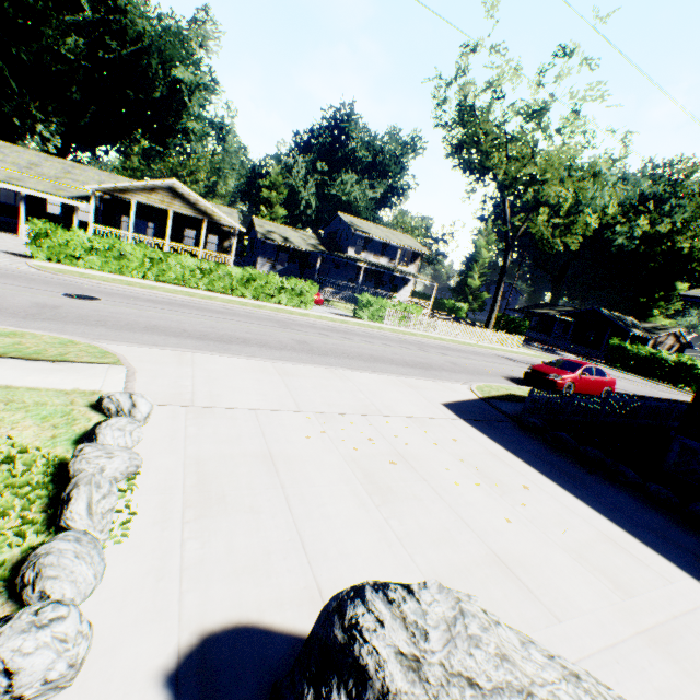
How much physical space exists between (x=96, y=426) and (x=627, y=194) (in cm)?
9405

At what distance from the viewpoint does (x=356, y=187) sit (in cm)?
5016

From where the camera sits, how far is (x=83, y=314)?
10547mm

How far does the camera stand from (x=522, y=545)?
4.92 metres

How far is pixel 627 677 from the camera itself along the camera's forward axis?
3357mm

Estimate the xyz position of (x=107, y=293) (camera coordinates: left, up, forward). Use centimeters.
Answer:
(982, 228, 1418)

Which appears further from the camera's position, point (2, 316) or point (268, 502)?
point (2, 316)

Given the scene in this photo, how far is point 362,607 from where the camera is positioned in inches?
83.7

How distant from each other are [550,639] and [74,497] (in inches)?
196

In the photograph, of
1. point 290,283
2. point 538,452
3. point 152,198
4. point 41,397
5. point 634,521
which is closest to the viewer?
point 41,397

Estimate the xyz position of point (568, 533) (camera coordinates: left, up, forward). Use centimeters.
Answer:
(-342, -287, 548)

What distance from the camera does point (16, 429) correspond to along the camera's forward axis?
187 inches

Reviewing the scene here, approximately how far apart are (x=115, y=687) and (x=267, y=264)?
1526 inches

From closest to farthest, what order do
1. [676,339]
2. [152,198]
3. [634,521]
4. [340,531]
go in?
[340,531], [634,521], [152,198], [676,339]

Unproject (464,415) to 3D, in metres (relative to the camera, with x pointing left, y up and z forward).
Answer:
(-3.25, -1.85, 9.95)

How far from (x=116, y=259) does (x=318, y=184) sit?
145 feet

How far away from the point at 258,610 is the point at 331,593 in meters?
0.73

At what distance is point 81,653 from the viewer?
2301 millimetres

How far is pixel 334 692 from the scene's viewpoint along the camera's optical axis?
1866mm

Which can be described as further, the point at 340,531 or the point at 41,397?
the point at 41,397

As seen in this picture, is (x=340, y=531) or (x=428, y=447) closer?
(x=340, y=531)

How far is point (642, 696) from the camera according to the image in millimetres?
3215

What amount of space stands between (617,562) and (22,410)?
8971mm
